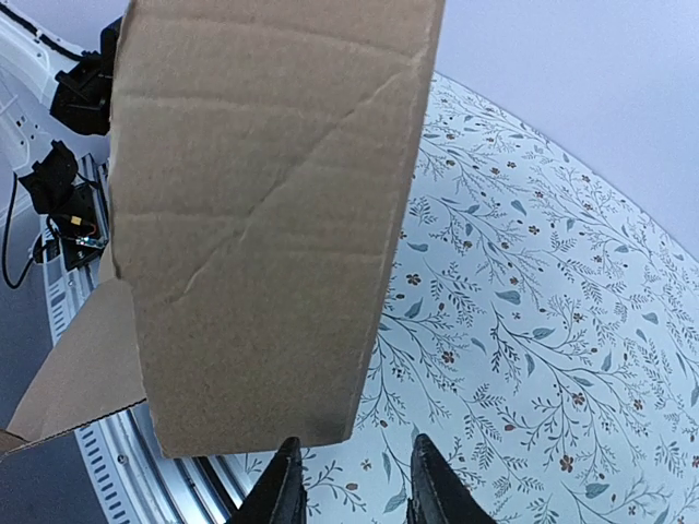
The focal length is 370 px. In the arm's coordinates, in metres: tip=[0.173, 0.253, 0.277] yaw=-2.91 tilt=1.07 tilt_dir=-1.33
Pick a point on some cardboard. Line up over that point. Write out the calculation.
Cardboard: at (268, 115)
Spot straight below the gripper: (359, 484)
Offset right in the picture ≈ -0.015 m
Offset up in the picture ≈ 0.049 m
Picture right, in the arm's axes = (cos(yaw), sin(yaw)) = (cos(-2.91), sin(-2.91)) = (-0.973, -0.230)
Picture up, in the arm's axes = (-sin(yaw), cos(yaw)) = (0.230, -0.973)
Move = offset right × picture right + offset up × picture up = -0.015 × (-0.973, -0.230) + 0.049 × (0.230, -0.973) = (0.026, -0.044) m
New position = tip + move = (0.173, 0.253) + (0.026, -0.044) = (0.199, 0.209) m
Length of the move = √(0.026² + (-0.044)²) = 0.051 m
Lined up already (within 0.02 m)? 0.051 ≥ 0.02, so no
